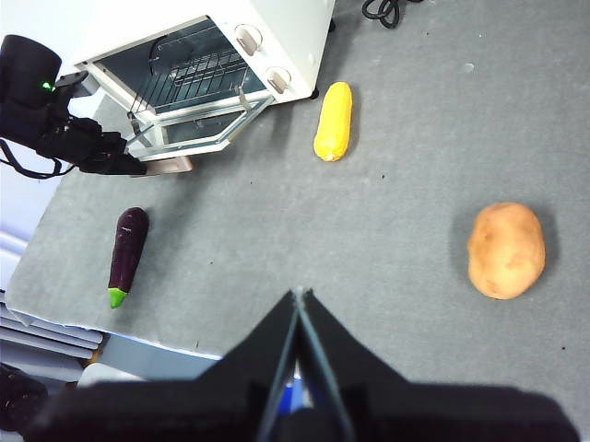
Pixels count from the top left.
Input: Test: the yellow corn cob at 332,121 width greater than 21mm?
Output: Yes.
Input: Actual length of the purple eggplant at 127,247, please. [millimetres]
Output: Probably 163mm.
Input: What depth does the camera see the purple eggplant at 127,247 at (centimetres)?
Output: That's 67.0cm.
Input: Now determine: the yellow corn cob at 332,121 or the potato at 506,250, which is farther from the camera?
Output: The yellow corn cob is further away.
